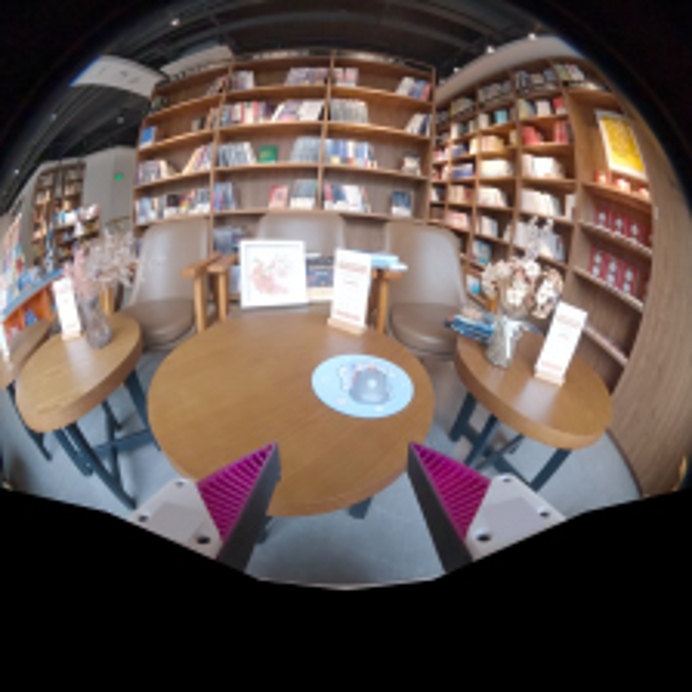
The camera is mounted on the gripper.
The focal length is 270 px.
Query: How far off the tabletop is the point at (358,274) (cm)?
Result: 15.8
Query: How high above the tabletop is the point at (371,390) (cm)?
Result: 2.4
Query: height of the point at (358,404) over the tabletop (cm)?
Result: 0.0
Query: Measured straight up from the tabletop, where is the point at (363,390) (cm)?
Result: 2.2
